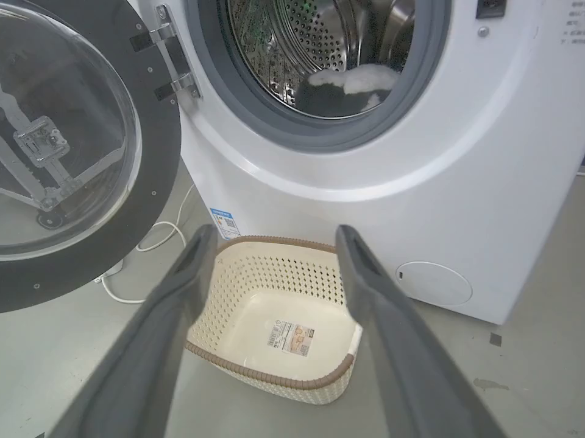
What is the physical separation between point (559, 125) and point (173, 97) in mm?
486

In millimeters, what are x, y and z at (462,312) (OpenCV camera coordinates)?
(287, 160, 528)

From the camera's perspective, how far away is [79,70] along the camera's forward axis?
0.353 metres

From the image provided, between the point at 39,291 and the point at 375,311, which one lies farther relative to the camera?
the point at 39,291

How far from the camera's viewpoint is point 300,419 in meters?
0.480

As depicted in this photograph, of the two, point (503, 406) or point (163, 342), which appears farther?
point (503, 406)

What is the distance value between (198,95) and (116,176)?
0.194 m

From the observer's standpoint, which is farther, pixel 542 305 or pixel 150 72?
pixel 542 305

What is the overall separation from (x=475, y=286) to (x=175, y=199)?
92.3 centimetres

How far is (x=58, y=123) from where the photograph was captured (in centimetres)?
35.5

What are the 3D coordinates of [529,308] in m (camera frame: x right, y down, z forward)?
(0.415, 0.158, 0.546)

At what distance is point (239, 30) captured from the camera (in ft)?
1.550

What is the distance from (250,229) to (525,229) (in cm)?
48.5

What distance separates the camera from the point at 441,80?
32.2 cm

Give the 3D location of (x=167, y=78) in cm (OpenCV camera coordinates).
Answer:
(-19.5, -22.1, 44.8)

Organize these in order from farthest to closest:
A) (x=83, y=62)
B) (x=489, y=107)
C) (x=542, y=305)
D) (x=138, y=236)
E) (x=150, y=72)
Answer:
(x=542, y=305), (x=138, y=236), (x=150, y=72), (x=83, y=62), (x=489, y=107)

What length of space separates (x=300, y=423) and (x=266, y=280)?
0.267 metres

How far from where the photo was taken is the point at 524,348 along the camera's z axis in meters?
0.502

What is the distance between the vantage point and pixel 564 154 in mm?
296

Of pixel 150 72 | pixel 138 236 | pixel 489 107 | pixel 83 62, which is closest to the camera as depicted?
pixel 489 107

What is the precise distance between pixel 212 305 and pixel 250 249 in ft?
0.430

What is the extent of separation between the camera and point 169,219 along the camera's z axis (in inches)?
38.01

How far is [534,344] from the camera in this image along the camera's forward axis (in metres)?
0.503
